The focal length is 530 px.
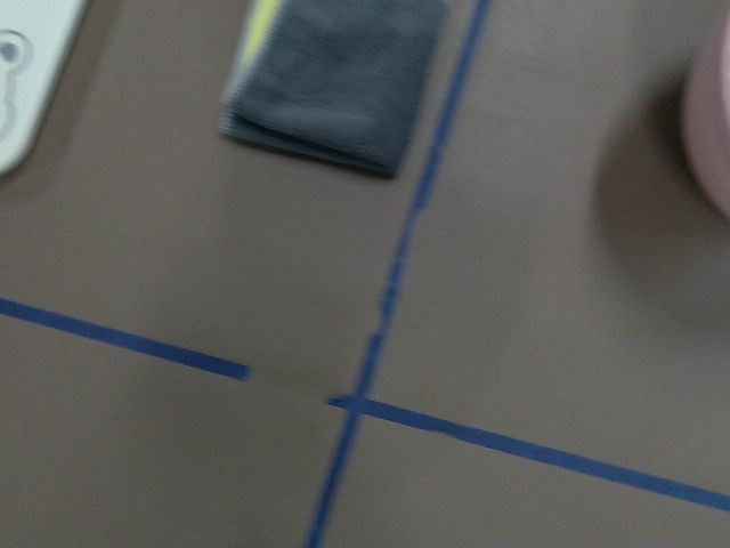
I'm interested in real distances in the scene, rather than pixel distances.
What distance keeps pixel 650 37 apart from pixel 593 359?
223mm

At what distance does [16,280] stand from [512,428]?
1.086ft

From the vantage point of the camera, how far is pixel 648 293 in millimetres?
343

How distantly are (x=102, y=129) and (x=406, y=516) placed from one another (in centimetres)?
31.7

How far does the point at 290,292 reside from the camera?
340mm

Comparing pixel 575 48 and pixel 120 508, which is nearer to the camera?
pixel 120 508

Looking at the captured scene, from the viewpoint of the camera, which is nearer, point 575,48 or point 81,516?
point 81,516

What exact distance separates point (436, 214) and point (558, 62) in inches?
5.28

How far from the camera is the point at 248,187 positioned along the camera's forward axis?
0.35 meters

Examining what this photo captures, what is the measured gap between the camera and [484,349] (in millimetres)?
338

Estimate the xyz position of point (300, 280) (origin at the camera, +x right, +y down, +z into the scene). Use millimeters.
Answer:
(-43, 5, 340)

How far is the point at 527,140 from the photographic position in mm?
351

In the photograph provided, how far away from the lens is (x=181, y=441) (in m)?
0.33

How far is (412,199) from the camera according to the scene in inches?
13.64

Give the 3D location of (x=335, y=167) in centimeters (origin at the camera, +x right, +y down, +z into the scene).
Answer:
(-2.0, -6.9, 34.8)

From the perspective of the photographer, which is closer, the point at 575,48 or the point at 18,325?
the point at 18,325

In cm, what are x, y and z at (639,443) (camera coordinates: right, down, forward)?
(17.3, 10.8, 33.4)

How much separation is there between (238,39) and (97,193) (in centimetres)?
13.9

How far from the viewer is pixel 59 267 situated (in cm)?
34.0

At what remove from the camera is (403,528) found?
32.7 centimetres

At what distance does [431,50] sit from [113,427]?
0.32 meters
